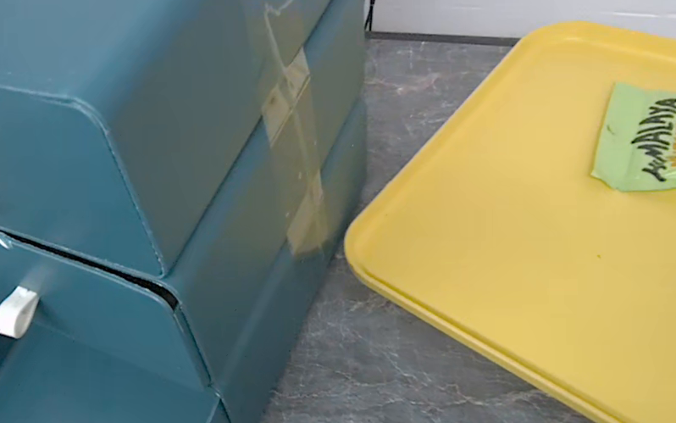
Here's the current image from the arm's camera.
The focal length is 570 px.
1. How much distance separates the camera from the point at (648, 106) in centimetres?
I'd say 44.7 cm.
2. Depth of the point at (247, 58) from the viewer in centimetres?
The point at (247, 58) sits about 21.6 cm away.
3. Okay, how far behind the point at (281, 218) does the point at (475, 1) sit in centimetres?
Roughly 27.3 cm.
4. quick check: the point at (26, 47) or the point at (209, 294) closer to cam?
The point at (26, 47), by the look of it.
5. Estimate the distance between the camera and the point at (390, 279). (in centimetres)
I'd say 37.1 cm.
